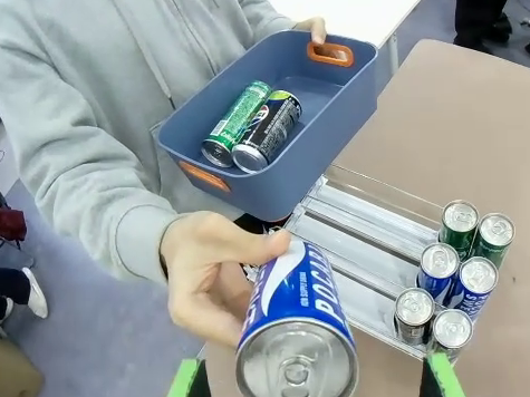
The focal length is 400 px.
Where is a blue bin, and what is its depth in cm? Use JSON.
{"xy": [328, 118], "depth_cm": 46.5}
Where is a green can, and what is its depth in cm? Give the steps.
Pixel: (460, 219)
Opposite edges: (440, 225), (474, 233)
Apparent span = √((474 - 440)² + (233 - 225)²) = 35 px
Real span ≈ 4.9 cm
Distance from the camera = focal length · real span / apparent span = 400 · 4.9 / 35 = 56.0 cm
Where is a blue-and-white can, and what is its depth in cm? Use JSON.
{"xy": [477, 280], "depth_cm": 48.7}
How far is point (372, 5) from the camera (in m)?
1.08
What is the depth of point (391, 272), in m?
0.66
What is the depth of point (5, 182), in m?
2.53
